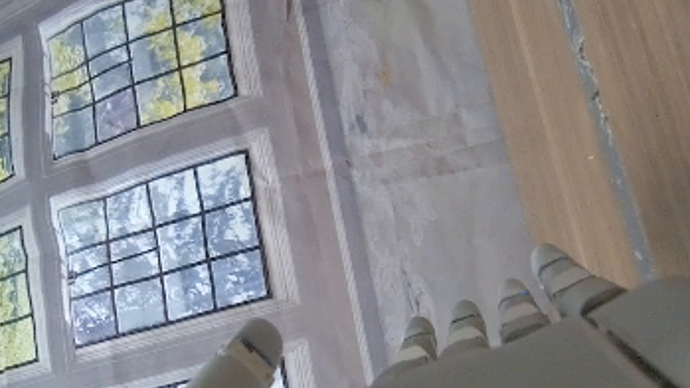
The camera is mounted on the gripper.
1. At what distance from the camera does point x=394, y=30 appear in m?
0.562
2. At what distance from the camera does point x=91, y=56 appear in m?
0.668
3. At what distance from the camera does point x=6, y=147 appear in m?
0.688
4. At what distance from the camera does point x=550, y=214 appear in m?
0.373
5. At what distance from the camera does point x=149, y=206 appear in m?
0.591
